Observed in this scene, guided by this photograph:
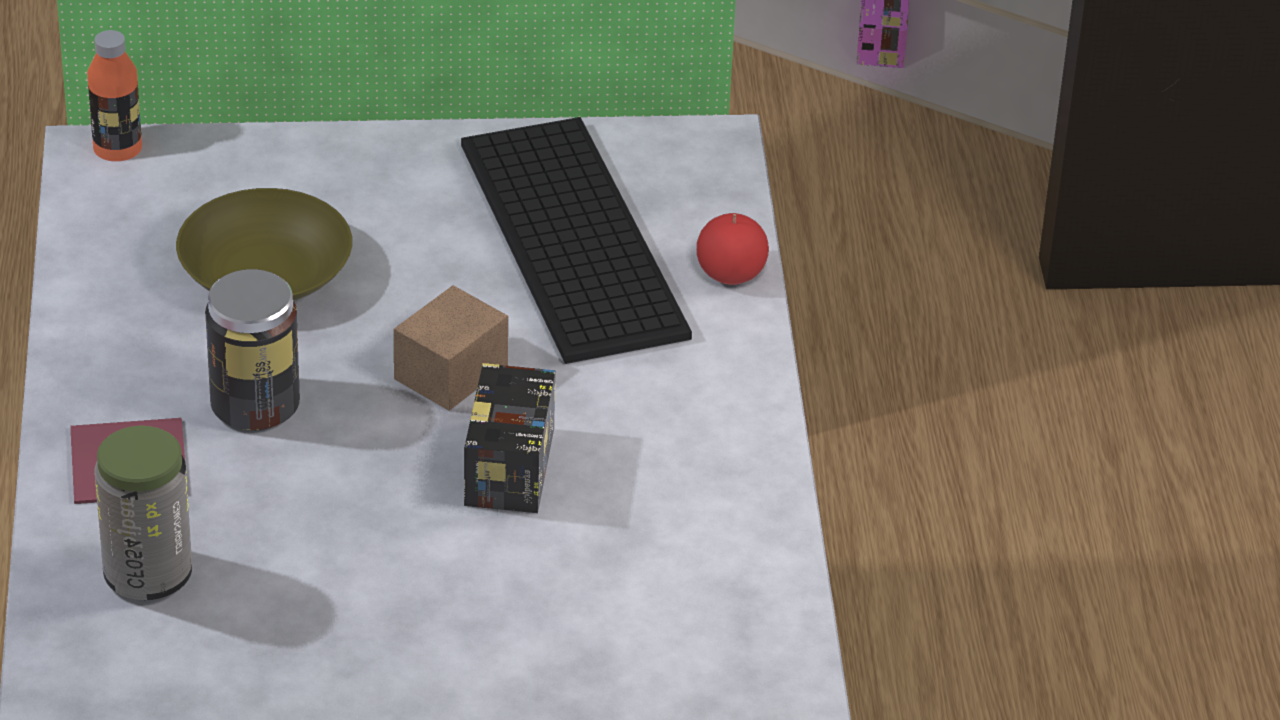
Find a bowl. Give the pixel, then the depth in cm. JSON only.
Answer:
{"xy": [266, 238], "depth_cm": 378.7}

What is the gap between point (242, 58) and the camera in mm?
4304

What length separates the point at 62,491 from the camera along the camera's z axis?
3507mm

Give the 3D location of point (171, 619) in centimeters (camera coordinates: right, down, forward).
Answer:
(-41.9, 23.2, 338.6)

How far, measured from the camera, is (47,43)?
539.0 centimetres

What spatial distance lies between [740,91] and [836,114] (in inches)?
5.61

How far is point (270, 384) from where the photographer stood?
3.539 meters

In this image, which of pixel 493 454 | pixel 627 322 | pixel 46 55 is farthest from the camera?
pixel 46 55

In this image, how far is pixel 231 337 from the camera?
137.78 inches

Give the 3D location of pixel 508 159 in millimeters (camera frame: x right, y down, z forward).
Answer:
(-135, -205, 3877)

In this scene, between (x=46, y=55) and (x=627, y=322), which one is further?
(x=46, y=55)

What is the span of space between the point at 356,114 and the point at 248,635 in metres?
1.125

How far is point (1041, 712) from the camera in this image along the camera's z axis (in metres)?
4.460

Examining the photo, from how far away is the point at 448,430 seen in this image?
3.588m

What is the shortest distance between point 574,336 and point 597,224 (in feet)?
0.582

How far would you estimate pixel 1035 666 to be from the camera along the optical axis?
451.6 cm

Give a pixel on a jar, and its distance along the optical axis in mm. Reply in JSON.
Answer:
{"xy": [143, 513], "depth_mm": 3325}

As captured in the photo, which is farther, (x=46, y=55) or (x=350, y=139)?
(x=46, y=55)

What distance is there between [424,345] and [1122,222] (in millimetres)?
1637
